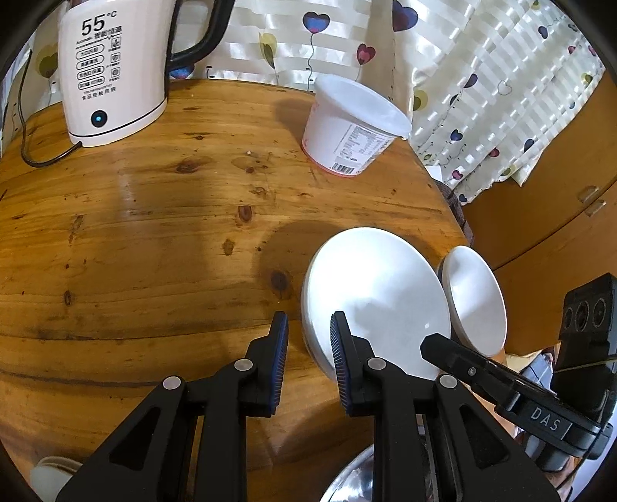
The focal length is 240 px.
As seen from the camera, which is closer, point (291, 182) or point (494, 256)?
point (291, 182)

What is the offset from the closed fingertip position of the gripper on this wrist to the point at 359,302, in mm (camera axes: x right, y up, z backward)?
(38, 3, -35)

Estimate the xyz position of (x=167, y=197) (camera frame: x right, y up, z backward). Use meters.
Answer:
(-0.119, 0.053, -0.172)

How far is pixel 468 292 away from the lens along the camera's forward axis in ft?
0.713

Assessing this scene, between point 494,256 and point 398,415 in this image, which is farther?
point 494,256

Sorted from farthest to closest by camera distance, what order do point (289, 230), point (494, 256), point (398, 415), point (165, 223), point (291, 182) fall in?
point (494, 256), point (291, 182), point (289, 230), point (165, 223), point (398, 415)

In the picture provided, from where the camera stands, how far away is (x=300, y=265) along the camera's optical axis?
0.192 meters

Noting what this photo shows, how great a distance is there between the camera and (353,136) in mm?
208

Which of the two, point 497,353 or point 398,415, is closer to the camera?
point 398,415

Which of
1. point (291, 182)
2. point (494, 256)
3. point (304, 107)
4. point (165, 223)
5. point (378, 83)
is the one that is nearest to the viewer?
point (165, 223)

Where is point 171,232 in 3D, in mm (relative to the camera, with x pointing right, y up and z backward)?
(-105, 21, -162)

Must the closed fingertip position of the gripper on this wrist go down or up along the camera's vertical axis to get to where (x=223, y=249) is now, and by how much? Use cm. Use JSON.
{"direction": "up", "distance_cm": 4.2}

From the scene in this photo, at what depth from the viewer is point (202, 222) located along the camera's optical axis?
176mm

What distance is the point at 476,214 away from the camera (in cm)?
78.4

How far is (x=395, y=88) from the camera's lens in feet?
1.112

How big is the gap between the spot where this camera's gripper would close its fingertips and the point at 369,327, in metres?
0.057

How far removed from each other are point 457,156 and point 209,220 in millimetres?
838

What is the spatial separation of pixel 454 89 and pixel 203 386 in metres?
0.607

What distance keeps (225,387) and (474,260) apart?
0.248 m

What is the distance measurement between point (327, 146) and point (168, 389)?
24.5cm

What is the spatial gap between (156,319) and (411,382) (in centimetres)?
15.1

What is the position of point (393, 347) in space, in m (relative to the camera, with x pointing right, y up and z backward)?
(0.062, -0.063, -0.154)

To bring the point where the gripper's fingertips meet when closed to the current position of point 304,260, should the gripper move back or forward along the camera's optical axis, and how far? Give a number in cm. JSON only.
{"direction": "forward", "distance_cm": 6.5}

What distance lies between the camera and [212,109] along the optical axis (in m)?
0.245

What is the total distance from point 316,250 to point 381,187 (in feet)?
0.485

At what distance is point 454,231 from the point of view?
318 millimetres

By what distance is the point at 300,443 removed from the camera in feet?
0.423
